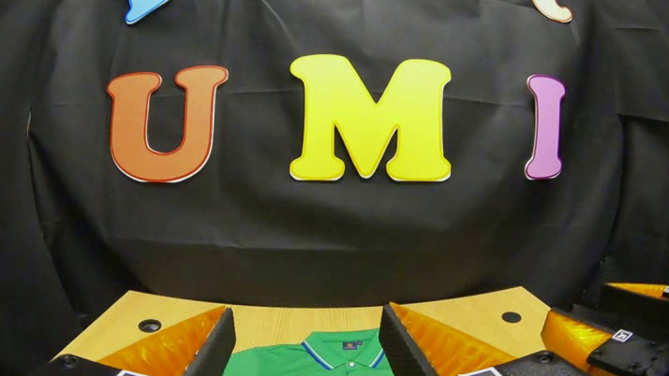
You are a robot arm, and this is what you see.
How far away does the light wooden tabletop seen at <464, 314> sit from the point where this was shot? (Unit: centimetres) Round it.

Approximately 58 cm.

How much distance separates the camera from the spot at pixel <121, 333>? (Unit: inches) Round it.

Its depth is about 17 in.

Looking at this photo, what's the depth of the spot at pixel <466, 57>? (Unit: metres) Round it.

That's 0.62 m.

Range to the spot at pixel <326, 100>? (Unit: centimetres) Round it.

The camera is 60 cm from the spot at pixel <326, 100>.

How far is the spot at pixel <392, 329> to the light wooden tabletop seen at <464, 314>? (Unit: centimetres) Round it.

Somewhere around 58 cm.

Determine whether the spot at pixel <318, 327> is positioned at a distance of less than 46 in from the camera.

Yes

